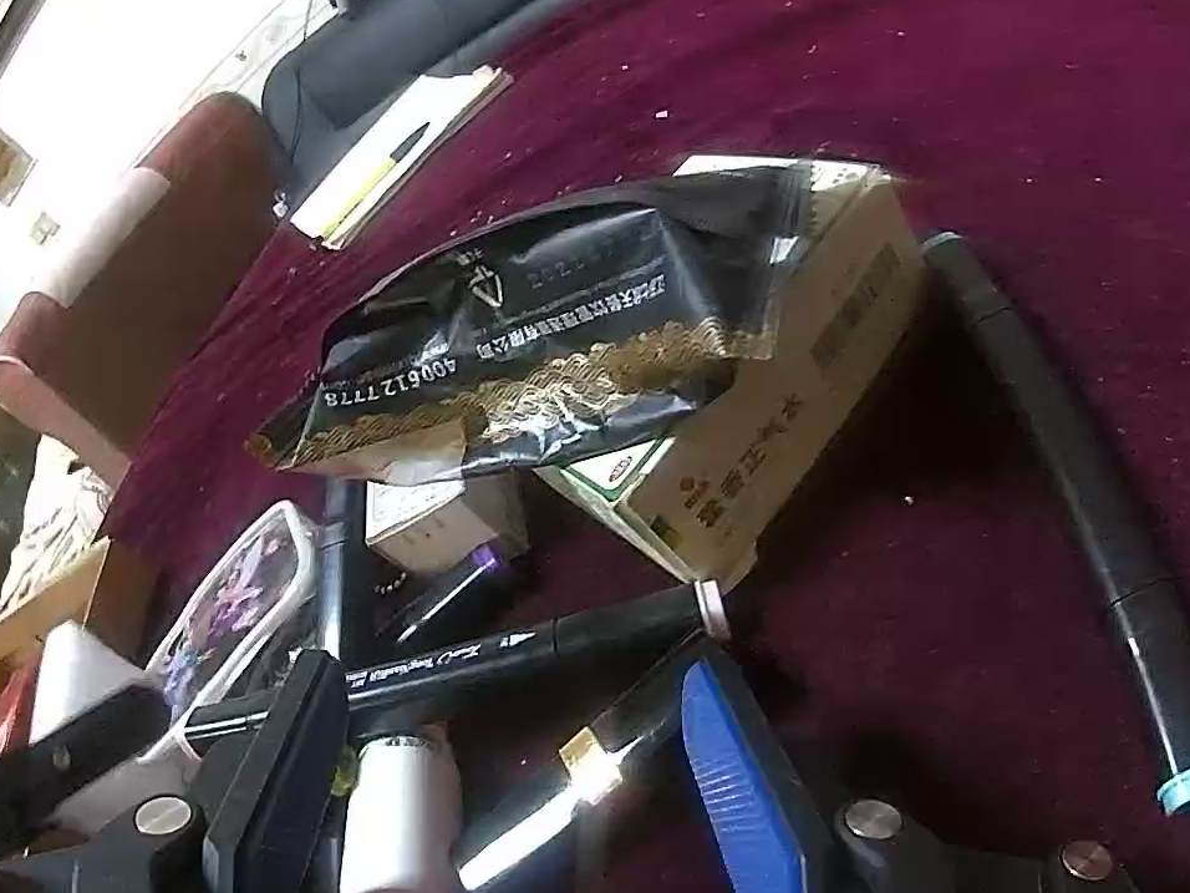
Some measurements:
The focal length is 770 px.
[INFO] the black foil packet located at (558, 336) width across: 5.2 cm
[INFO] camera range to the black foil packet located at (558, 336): 14.6 cm
